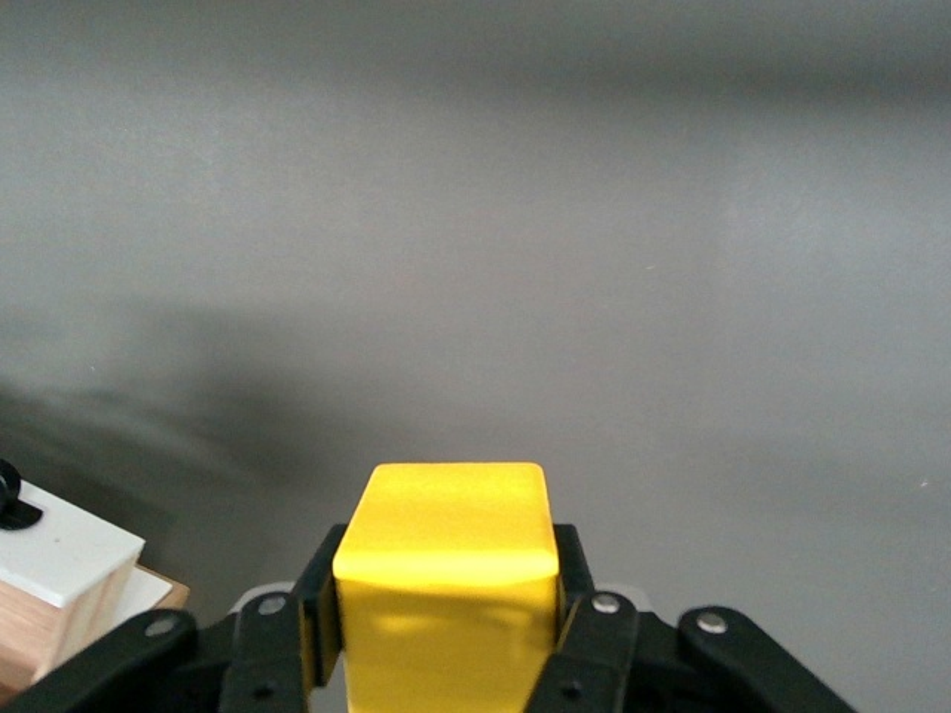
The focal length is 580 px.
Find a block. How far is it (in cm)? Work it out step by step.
Pixel: (448, 535)
Endpoints: (335, 587), (563, 587)
Apparent size = 563 − 335 = 228 px
Real size ≈ 4.9 cm
Depth = focal length × real size / apparent size = 580 × 4.9 / 228 = 12.5 cm
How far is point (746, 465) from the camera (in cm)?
50.9
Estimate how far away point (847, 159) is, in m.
0.455
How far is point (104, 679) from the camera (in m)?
0.093
